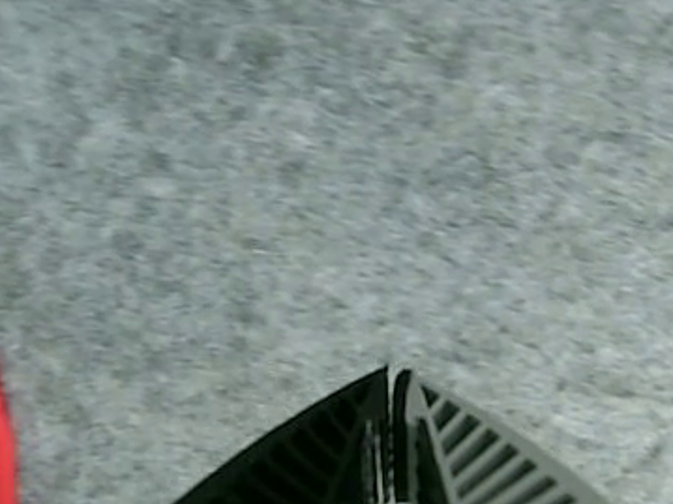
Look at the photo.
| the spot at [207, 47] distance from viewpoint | 188mm |
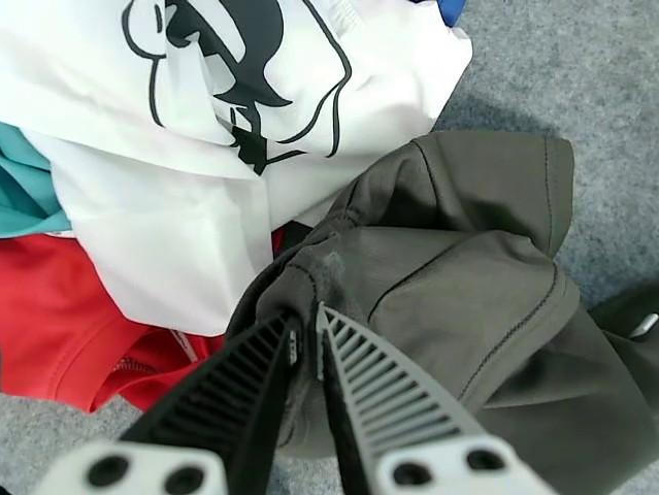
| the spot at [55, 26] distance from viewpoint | 165mm |
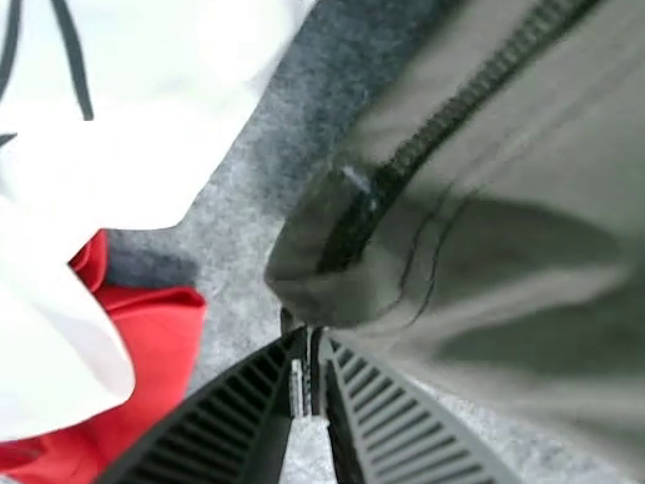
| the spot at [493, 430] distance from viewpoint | 208mm |
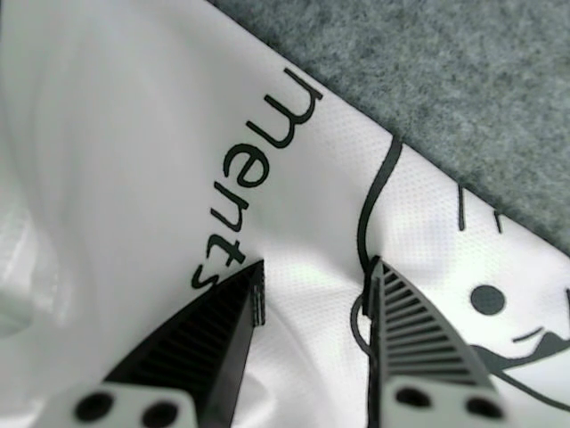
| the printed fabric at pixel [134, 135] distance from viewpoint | 127mm |
